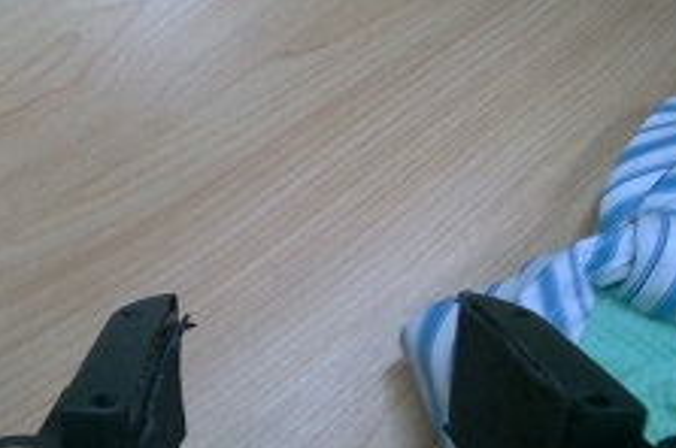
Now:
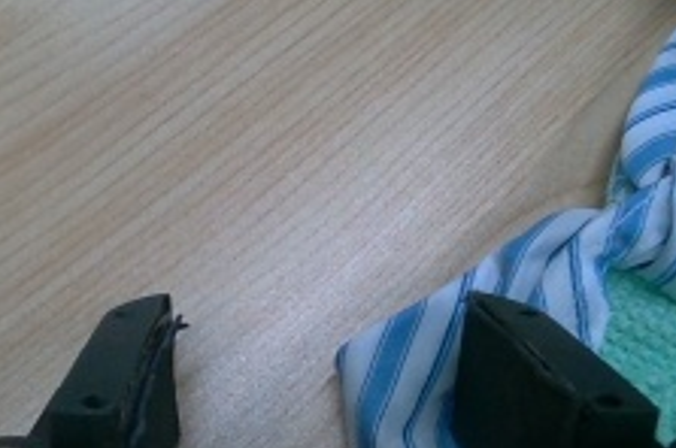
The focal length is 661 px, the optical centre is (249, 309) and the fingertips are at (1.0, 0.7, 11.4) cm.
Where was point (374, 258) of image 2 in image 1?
[426, 291]
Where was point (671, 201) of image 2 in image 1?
[635, 238]
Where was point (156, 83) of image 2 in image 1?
[270, 164]
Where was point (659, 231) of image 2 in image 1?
[626, 257]
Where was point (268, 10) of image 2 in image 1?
[348, 116]
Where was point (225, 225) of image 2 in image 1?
[322, 264]
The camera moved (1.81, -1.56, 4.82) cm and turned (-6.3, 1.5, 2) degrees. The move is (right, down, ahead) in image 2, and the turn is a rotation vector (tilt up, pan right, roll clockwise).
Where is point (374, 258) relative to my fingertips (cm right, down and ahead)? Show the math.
In image 1: (426, 291)
Lens distortion: small
With the camera's turn undone = (426, 291) rotated by (6.3, -1.5, -2) degrees = (407, 212)
Disparity in y = 212 - 258 = -46 px
Pixels from centre = 212 - 309 = -97 px
Depth = (focal length * move down - pixels from centre * move ahead) / disparity = (661 * (-1.56) - (-97) * 4.82) / (-46) = (-1031.16 - (-467.54)) / (-46) = -563.62 / (-46) = 12.3 cm
Right of the camera = (x - centre x) * depth / focal length = (374 - 249) * 12.3 / 661 = 2.3 cm
Down from the camera = (y - centre y) * depth / focal length = (258 - 309) * 12.3 / 661 = -0.9 cm
Offset = (right, down, depth) - fingertips = (2.3, -0.9, 12.3) - (1.0, 0.7, 11.4) = (1.3, -1.6, 0.9) cm
Between the fingers? maybe
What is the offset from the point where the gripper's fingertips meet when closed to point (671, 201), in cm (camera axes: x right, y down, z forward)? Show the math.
In image 1: (635, 238)
Lens distortion: small
With the camera's turn undone = (635, 238) rotated by (6.3, -1.5, -2) degrees = (615, 152)
Disparity in x = 615 - 671 = -56 px
Pixels from centre = 615 - 249 = 366 px
Depth = (focal length * move right - pixels from centre * move ahead) / disparity = (661 * 1.81 - 366 * 4.82) / (-56) = (1196.41 - 1764.12) / (-56) = -567.71 / (-56) = 10.1 cm
Right of the camera = (x - centre x) * depth / focal length = (671 - 249) * 10.1 / 661 = 6.4 cm
Down from the camera = (y - centre y) * depth / focal length = (201 - 309) * 10.1 / 661 = -1.7 cm
Offset = (right, down, depth) - fingertips = (6.4, -1.7, 10.1) - (1.0, 0.7, 11.4) = (5.4, -2.4, -1.3) cm
Between the fingers? no
